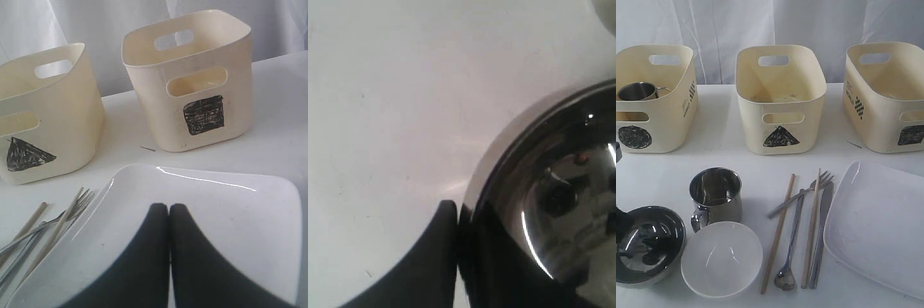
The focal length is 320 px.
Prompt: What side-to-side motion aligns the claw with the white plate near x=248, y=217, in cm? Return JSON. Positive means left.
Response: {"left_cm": -7.9}

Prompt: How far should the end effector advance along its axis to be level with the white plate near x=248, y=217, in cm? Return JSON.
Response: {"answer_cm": 15.1}

